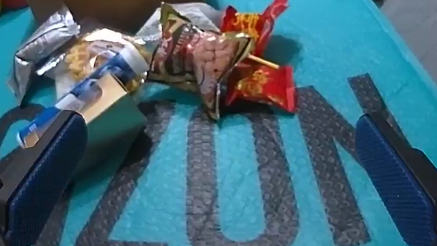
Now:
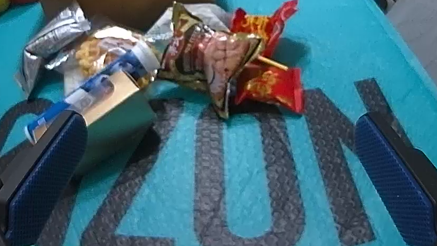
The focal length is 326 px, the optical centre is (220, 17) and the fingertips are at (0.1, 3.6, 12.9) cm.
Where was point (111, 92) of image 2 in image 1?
[100, 96]
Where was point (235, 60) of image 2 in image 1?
[225, 60]
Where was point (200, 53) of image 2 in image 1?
[189, 54]
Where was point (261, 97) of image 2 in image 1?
[253, 97]
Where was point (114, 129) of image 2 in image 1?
[104, 134]
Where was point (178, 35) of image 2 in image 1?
[166, 36]
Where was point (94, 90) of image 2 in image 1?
[83, 95]
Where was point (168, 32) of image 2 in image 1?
[157, 33]
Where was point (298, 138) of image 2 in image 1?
[291, 137]
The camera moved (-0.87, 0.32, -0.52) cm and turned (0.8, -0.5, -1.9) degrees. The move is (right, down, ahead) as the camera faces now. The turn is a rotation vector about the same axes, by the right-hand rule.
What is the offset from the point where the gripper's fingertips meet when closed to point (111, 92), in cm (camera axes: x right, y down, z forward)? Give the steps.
Same point in image 1: (100, 96)
Lens distortion: too large to triangulate
Estimated depth ≈ 25.1 cm
Right of the camera ≈ -8.9 cm
Down from the camera ≈ 6.1 cm
Offset = (right, down, depth) - fingertips = (-8.9, 6.1, 25.1) - (0.1, 3.6, 12.9) = (-9.0, 2.5, 12.2) cm
If I closed now, would that point be between the fingertips? no
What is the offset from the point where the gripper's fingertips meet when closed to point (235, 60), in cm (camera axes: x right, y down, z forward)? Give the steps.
Same point in image 1: (225, 60)
Lens distortion: small
Corrected for the turn = (225, 60) rotated by (-0.8, 0.5, 1.9) degrees = (226, 65)
Shift in x = 226 - 235 = -9 px, too small to triangulate
Estimated depth ≈ 28.8 cm
Right of the camera = (x - centre x) × depth / focal length = (235 - 220) × 28.8 / 326 = 1.3 cm
Down from the camera = (y - centre y) × depth / focal length = (60 - 17) × 28.8 / 326 = 3.8 cm
Offset = (right, down, depth) - fingertips = (1.3, 3.8, 28.8) - (0.1, 3.6, 12.9) = (1.2, 0.2, 15.9) cm
If I closed now, would that point be between the fingertips? no
